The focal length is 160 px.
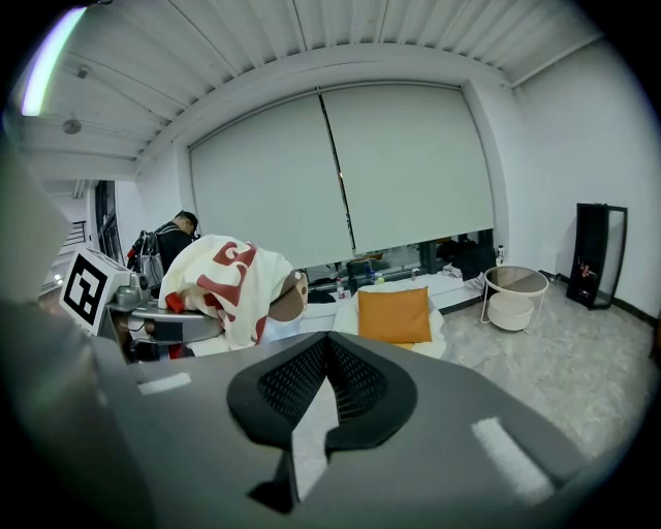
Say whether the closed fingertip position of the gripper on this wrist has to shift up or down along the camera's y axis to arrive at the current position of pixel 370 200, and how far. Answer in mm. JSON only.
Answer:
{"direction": "up", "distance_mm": 613}

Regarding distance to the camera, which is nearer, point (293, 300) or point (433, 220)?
point (293, 300)

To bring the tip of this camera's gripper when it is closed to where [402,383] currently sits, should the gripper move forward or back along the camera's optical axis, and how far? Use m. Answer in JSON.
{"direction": "back", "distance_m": 0.052}

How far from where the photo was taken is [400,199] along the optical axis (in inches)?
52.85

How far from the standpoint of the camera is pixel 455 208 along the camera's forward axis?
1304mm

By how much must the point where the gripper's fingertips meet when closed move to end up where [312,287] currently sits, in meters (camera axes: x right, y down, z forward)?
(-0.202, 0.247, 1.652)

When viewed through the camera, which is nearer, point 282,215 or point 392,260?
point 282,215

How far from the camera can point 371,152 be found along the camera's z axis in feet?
4.122

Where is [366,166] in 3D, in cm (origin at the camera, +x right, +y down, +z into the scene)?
(32.5, -87.2, 129.5)

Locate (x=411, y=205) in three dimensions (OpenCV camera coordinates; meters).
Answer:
(0.769, -0.537, 1.345)

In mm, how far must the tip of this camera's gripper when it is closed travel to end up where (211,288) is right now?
100

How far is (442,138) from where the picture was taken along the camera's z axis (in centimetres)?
114.2

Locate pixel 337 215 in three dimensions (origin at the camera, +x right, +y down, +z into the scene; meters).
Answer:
(0.060, -0.429, 1.420)

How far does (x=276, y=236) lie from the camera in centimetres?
150.7

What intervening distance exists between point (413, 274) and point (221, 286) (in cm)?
175.3

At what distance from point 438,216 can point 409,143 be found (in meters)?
0.773

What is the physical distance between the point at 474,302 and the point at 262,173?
2.638 meters

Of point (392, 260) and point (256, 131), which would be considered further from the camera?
point (392, 260)

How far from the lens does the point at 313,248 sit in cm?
151.0

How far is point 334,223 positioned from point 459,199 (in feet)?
4.351

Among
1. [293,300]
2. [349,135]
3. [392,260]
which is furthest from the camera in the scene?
[392,260]

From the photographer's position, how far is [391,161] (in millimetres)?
1262

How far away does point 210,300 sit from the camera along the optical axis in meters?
0.125

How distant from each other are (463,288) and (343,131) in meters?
1.956

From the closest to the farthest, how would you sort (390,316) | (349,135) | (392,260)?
(390,316) < (349,135) < (392,260)

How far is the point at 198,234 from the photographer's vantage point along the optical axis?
1.564 meters

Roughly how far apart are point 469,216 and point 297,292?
1.941 m
